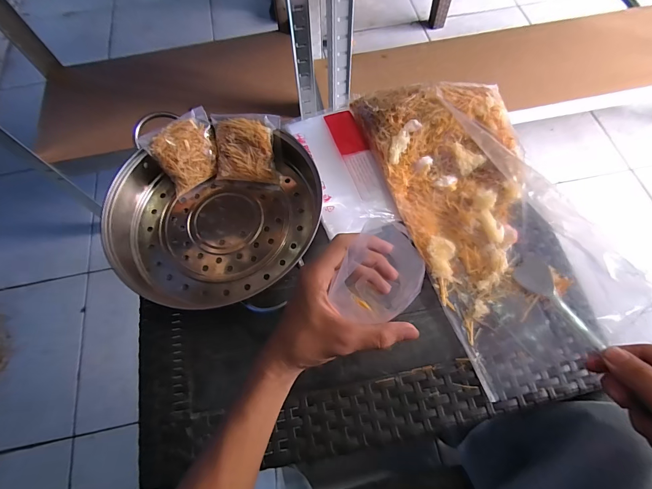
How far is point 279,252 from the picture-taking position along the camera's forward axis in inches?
17.04

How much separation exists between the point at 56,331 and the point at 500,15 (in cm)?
179.5

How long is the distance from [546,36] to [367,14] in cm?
65.8

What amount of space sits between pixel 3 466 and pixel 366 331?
3.186ft

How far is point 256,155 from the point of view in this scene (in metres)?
0.452

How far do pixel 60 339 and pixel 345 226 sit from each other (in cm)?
83.6

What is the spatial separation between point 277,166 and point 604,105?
1.179m

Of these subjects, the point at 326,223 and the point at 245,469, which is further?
the point at 326,223

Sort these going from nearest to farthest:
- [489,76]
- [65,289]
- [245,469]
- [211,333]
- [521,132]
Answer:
[245,469] → [211,333] → [65,289] → [489,76] → [521,132]

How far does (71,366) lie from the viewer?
79.9cm

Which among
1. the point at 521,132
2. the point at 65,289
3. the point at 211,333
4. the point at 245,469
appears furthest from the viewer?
the point at 521,132

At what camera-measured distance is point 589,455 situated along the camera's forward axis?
322 mm

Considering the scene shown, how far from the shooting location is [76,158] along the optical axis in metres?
0.696

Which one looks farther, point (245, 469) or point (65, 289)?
point (65, 289)

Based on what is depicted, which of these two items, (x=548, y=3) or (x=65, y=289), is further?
(x=548, y=3)

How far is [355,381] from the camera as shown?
0.373 meters

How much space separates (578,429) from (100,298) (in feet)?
3.323

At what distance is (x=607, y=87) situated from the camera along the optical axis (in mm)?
1002

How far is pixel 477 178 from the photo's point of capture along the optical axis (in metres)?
0.446

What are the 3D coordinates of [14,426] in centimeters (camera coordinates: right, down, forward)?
(-71.8, 42.0, 76.1)

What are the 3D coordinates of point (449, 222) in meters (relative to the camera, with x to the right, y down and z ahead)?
(0.162, -0.029, 0.433)

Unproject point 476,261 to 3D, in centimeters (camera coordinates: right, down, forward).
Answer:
(19.0, 2.2, 41.8)

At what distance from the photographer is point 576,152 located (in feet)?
3.517
